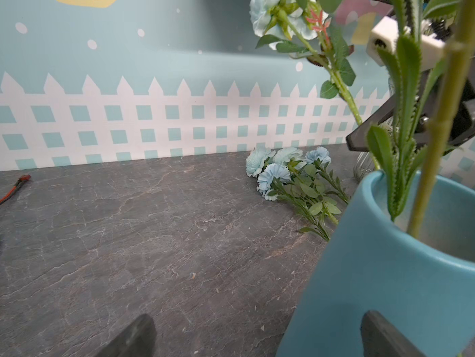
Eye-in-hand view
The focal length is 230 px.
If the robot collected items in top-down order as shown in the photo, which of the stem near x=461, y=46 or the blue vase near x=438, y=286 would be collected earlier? the stem
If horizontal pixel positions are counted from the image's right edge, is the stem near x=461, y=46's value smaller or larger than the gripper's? smaller
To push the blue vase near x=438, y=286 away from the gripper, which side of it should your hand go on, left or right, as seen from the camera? left
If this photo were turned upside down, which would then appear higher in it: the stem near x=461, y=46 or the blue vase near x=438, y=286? the blue vase
